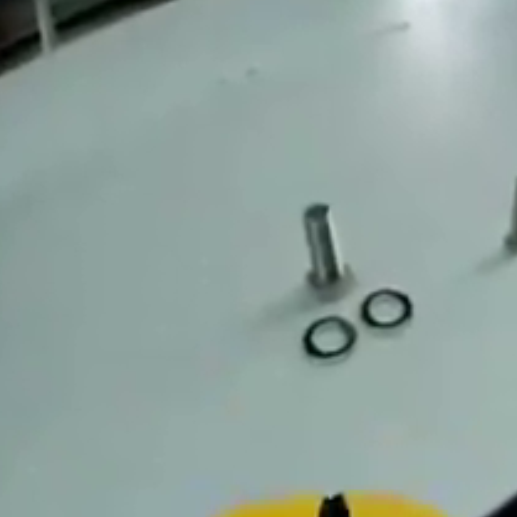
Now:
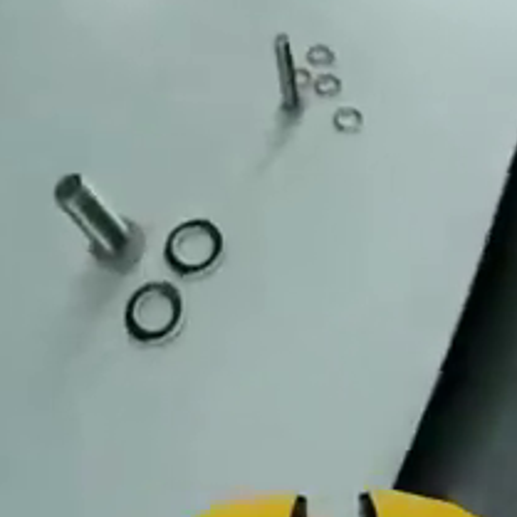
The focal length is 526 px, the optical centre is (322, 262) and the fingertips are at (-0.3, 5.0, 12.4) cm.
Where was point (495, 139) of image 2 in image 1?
out of view
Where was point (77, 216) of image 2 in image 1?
[313, 238]
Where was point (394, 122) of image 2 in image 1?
out of view
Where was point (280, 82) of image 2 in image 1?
[510, 215]
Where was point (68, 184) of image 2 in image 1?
[317, 210]
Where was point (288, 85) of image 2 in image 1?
[515, 221]
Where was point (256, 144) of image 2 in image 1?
[472, 257]
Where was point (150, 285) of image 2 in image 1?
[336, 319]
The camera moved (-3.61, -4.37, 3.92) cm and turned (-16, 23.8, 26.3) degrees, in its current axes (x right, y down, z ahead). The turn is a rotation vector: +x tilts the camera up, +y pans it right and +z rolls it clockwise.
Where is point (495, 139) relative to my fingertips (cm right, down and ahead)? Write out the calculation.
Match in image 1: out of view, so can't triangulate
Estimated depth ≈ 31.6 cm
Right of the camera ≈ 11.0 cm
Down from the camera ≈ -7.8 cm
Offset = (right, down, depth) - fingertips = (11.0, -7.8, 31.6) - (-0.3, 5.0, 12.4) = (11.3, -12.8, 19.2) cm
Between the fingers? no
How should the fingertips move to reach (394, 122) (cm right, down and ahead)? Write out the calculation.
Match in image 1: out of view, so can't triangulate
Estimated depth ≈ 32.6 cm
Right of the camera ≈ 4.6 cm
Down from the camera ≈ -9.0 cm
Offset = (right, down, depth) - fingertips = (4.6, -9.0, 32.6) - (-0.3, 5.0, 12.4) = (4.9, -14.0, 20.2) cm
Between the fingers? no
